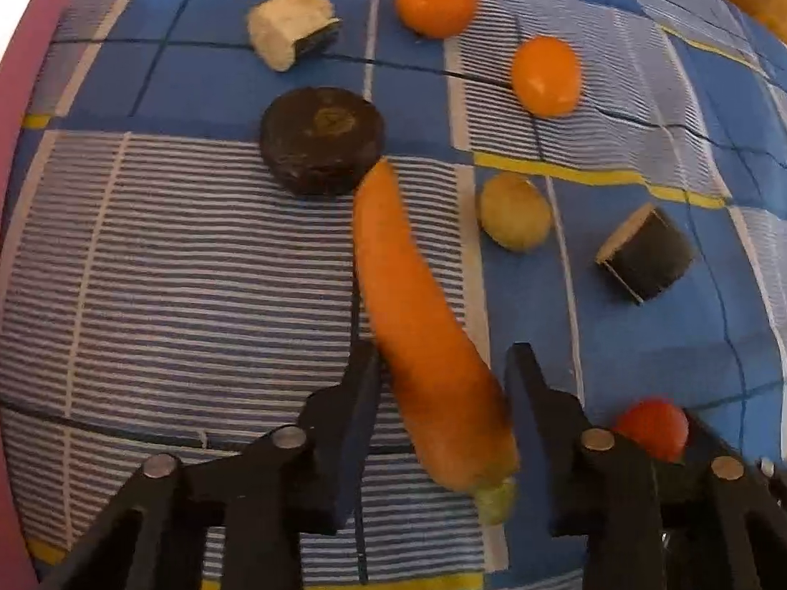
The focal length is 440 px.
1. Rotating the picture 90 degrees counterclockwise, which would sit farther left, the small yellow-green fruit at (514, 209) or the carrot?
the small yellow-green fruit
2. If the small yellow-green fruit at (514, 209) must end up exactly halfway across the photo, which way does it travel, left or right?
left
